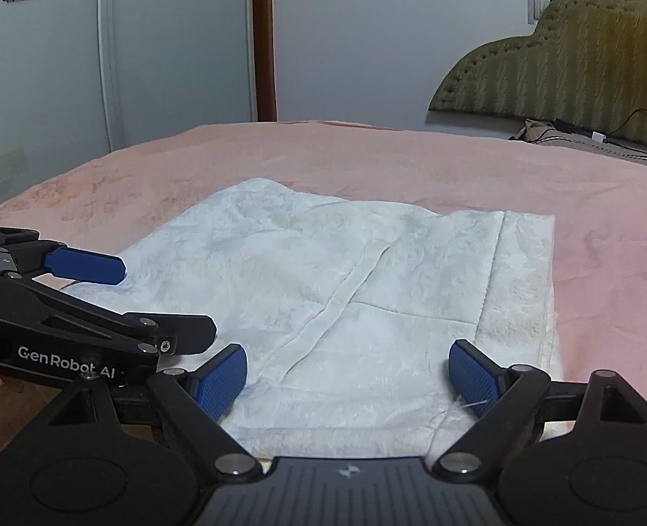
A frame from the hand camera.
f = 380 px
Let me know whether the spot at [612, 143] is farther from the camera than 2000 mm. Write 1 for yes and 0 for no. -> 0
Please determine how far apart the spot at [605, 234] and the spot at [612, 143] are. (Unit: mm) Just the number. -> 1078
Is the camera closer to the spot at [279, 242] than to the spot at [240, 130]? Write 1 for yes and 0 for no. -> 1
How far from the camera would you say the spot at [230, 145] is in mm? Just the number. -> 652
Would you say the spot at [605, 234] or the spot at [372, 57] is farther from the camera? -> spot at [372, 57]
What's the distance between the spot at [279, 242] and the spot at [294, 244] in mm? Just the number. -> 9
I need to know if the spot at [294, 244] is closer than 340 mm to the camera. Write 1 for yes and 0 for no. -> 1
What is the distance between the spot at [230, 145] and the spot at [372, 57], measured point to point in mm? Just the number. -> 1056
